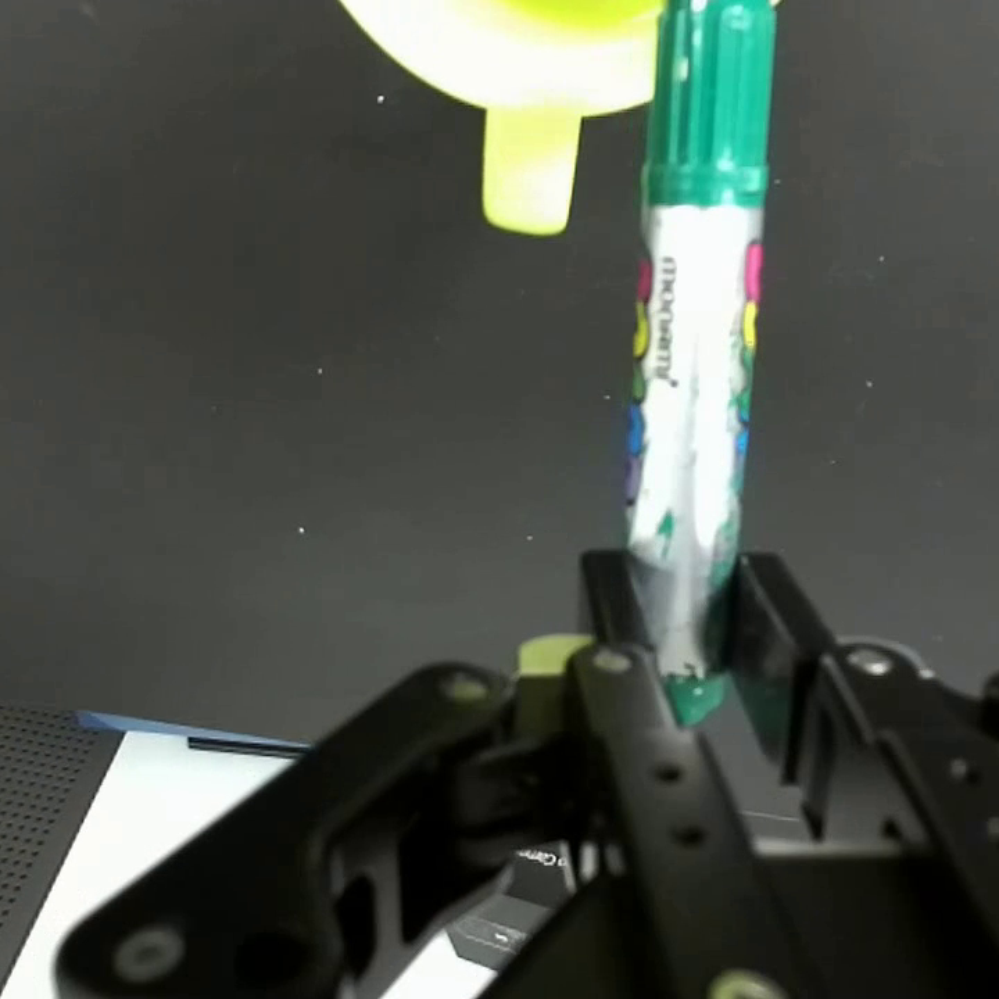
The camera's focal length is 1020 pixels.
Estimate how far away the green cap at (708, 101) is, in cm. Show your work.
Real span: about 1.6 cm
Edges: (652, 100), (769, 104)
Span in pixels = sqrt((769 - 652)^2 + (104 - 100)^2) = 117 px
Distance = focal length * real span / span in pixels = 1020 * 1.6 / 117 = 13.9 cm
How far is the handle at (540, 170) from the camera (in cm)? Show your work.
Real span: about 1.9 cm
Edges: (482, 167), (574, 173)
Span in pixels = sqrt((574 - 482)^2 + (173 - 167)^2) = 92 px
Distance = focal length * real span / span in pixels = 1020 * 1.9 / 92 = 21.1 cm
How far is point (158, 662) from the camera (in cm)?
42.5
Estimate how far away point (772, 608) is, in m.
0.147
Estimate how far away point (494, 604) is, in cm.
38.5
